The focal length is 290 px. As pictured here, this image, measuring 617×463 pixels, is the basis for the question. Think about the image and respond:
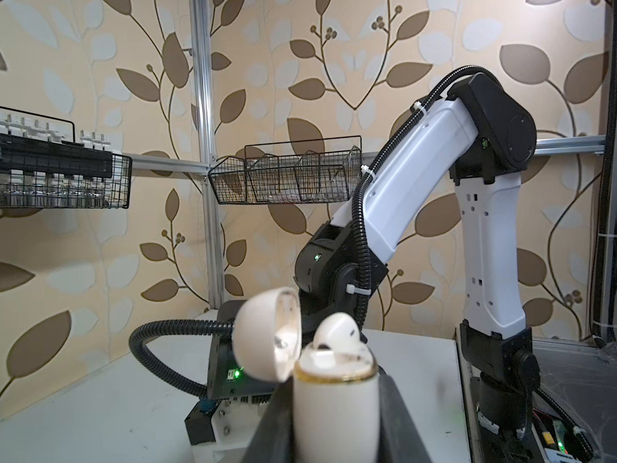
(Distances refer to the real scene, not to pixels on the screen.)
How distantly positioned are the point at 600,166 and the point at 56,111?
3.599 ft

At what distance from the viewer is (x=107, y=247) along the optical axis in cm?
70.1

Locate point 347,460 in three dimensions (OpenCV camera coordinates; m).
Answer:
(0.008, 0.044, 0.061)

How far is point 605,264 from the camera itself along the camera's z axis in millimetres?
548

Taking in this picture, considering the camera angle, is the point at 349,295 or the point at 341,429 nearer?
the point at 341,429

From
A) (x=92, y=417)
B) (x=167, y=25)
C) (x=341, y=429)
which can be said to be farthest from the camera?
(x=167, y=25)

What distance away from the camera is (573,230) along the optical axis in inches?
23.01

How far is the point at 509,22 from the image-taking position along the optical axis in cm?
59.8

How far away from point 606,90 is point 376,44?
19.98 inches

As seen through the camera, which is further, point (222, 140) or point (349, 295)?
point (222, 140)

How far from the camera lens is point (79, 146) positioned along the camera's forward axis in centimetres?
48.6

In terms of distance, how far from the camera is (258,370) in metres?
0.075

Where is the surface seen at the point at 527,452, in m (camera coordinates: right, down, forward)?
(0.276, 0.260, 0.346)

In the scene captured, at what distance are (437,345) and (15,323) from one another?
0.802 meters

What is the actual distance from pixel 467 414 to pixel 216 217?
816 mm

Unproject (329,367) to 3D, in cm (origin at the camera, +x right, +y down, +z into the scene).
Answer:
(0.5, 2.9, 6.8)

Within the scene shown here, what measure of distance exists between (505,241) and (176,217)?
811 mm

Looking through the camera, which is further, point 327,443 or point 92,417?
point 92,417

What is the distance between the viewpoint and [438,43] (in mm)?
661

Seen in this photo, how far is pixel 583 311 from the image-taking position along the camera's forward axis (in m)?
0.592

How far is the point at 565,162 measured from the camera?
0.577 metres

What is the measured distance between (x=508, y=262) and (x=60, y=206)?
630 millimetres

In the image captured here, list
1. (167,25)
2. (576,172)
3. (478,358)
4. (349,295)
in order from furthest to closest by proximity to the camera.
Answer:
(167,25) → (576,172) → (478,358) → (349,295)
